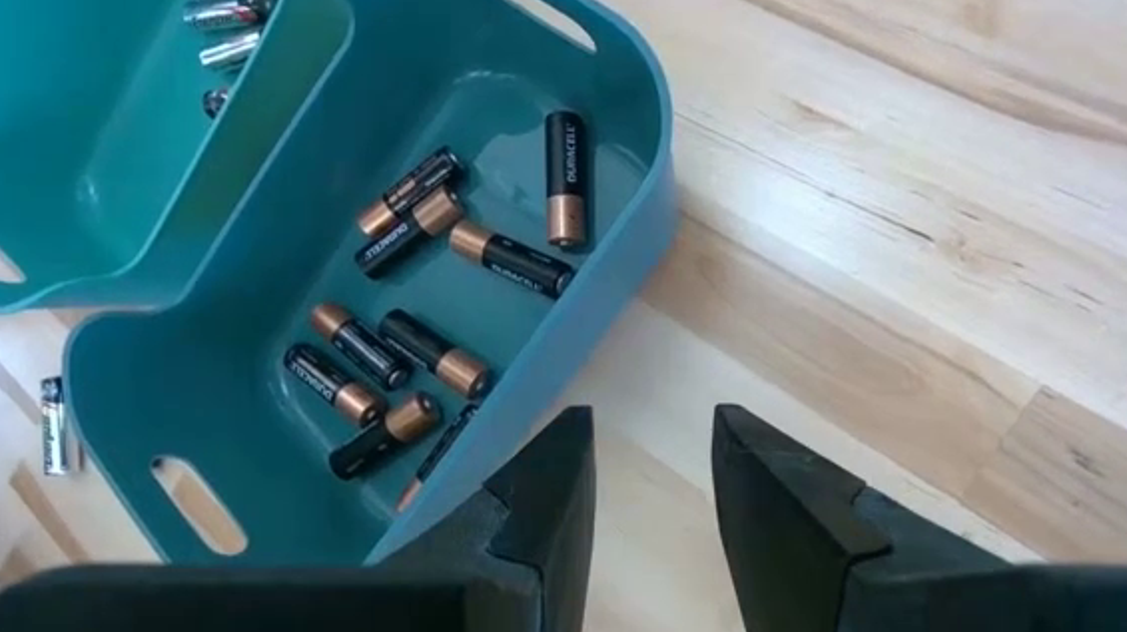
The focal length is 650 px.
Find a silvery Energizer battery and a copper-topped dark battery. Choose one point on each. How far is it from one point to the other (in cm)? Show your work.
Silvery Energizer battery: at (56, 461), depth ≈ 31.9 cm
Copper-topped dark battery: at (411, 419), depth ≈ 24.7 cm
Gap across the image ≈ 19.9 cm
Depth gap = 31.9 - 24.7 = 7.2 cm
Distance = √(gap across the image² + depth gap²) = √(19.9² + 7.2²) = 21.2 cm
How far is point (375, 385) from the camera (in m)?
0.27
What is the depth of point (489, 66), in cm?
25.9
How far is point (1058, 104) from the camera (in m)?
0.20
